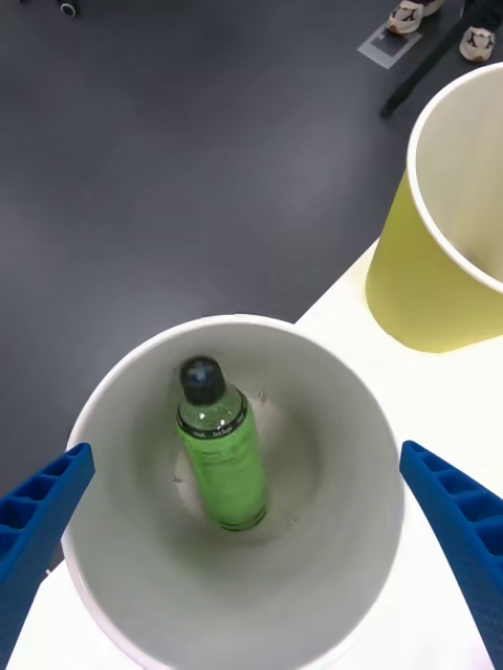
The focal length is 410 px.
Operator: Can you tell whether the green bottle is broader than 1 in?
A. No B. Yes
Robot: B
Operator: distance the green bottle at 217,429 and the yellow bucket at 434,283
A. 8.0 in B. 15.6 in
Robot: A
